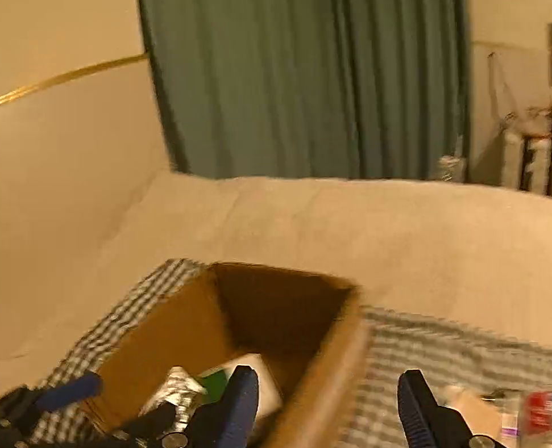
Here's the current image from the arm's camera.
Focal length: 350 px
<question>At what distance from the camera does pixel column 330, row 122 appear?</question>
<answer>Roughly 222.4 centimeters from the viewpoint.</answer>
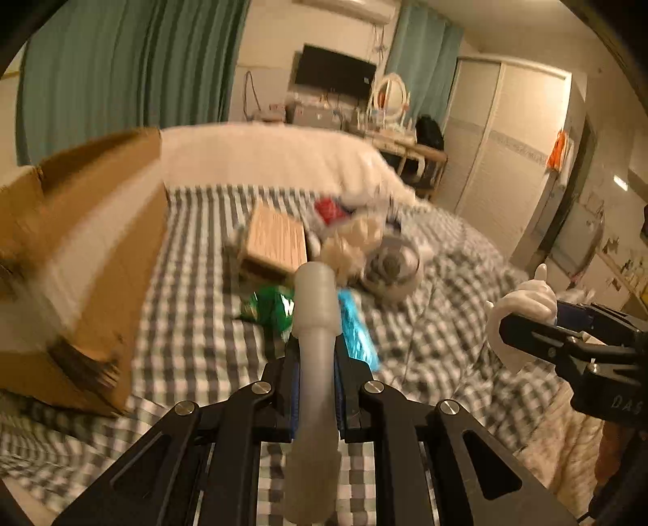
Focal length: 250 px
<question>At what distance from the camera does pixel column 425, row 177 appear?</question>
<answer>Roughly 210.0 centimeters from the viewpoint.</answer>
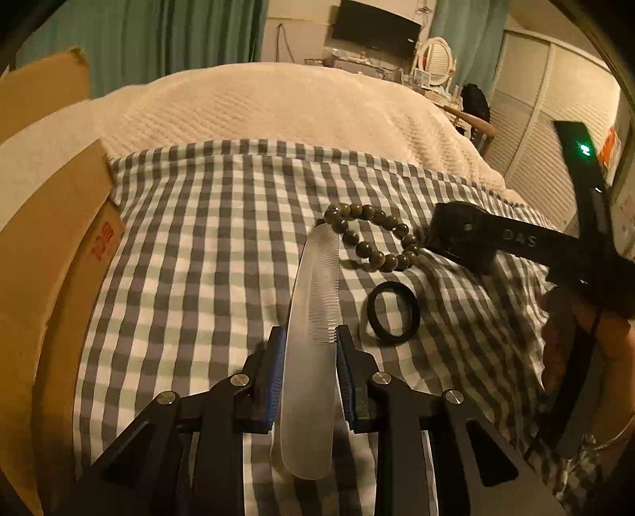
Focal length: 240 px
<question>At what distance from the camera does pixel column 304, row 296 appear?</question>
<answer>Roughly 13.2 centimeters from the viewpoint.</answer>
